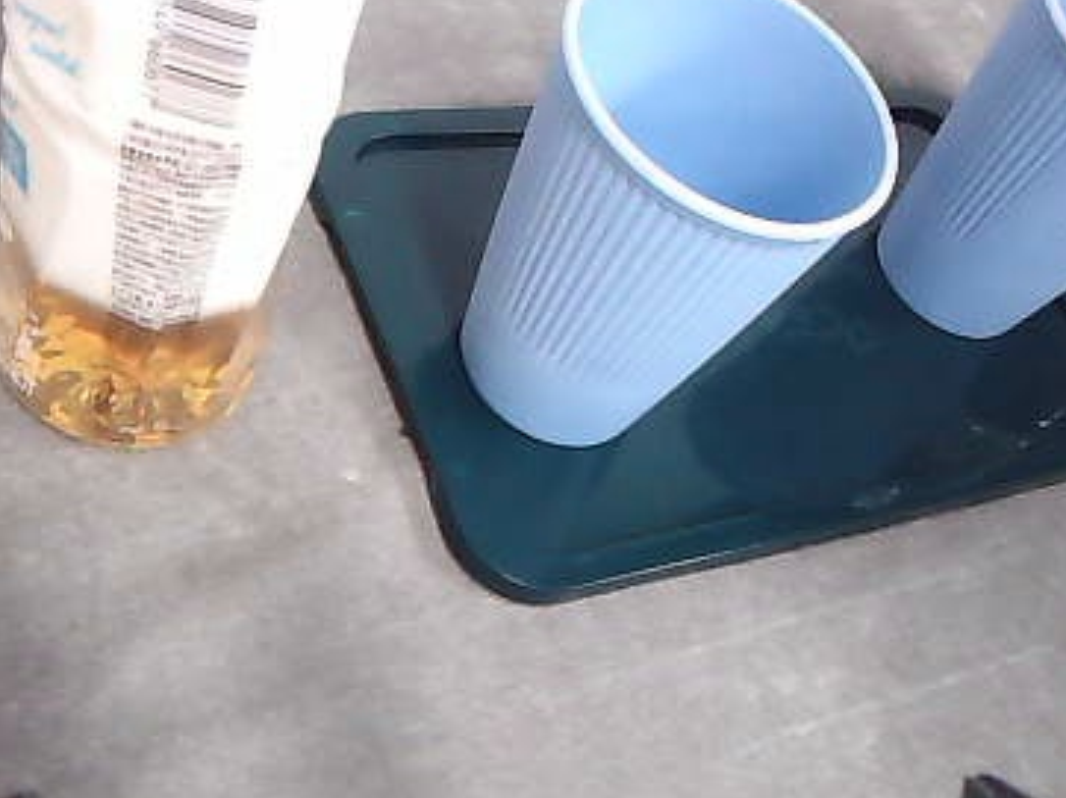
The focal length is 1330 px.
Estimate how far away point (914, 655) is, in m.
0.384
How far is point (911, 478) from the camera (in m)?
0.412
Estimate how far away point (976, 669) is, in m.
0.390
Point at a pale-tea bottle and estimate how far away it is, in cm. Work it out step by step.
Pixel: (181, 89)
Endpoints: (1, 104), (328, 124)
Size in the image = √((328 - 1)² + (124 - 104)²) = 328 px
Real size ≈ 6.2 cm
Depth = focal length · real size / size in the image = 1330 · 6.2 / 328 = 25.1 cm
